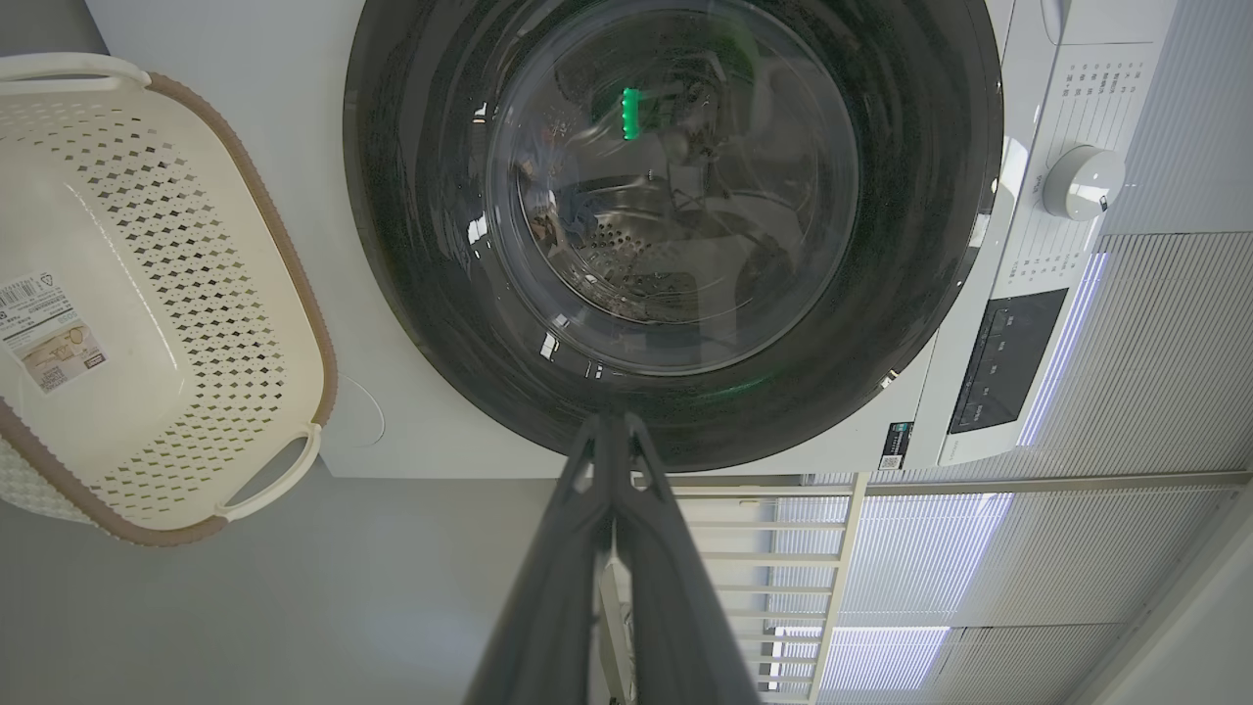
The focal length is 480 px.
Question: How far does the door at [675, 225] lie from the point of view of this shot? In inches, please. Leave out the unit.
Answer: 16.3

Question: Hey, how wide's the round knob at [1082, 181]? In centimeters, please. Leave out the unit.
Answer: 4.7

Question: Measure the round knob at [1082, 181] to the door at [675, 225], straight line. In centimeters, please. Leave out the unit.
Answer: 28.6

